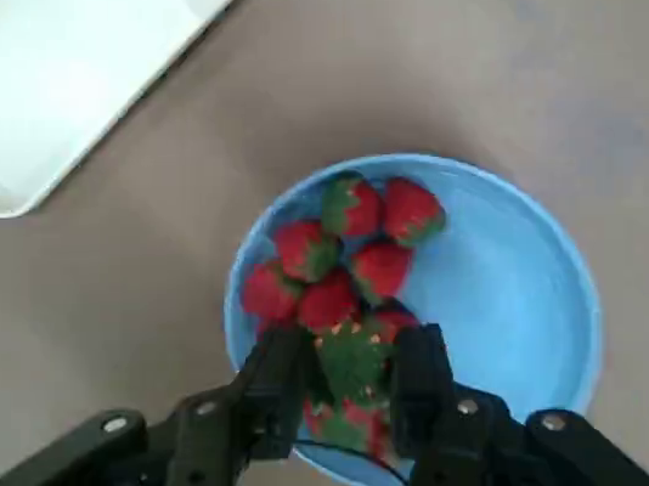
Query: Give me the direct distance from the dark red strawberry @ (413, 210) to the blue bowl @ (506, 286). In centimeters, please.
Result: 7.3 centimetres
Query: Exceeds 4 centimetres in width: the dark red strawberry @ (413, 210)?
Result: no
Query: What's the z-distance of the blue bowl from the camera (centimeters)?
Result: 25.7 centimetres
